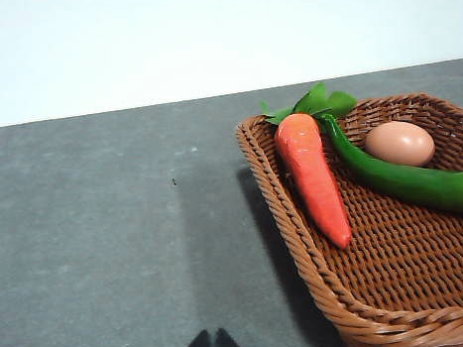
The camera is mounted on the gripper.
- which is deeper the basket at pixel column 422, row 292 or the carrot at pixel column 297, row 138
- The carrot
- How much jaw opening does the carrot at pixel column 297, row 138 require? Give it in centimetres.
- Approximately 2.9 centimetres
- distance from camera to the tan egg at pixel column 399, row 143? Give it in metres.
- Approximately 0.394 metres
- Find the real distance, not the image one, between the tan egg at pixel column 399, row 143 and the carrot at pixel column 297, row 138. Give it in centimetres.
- Approximately 9.1 centimetres
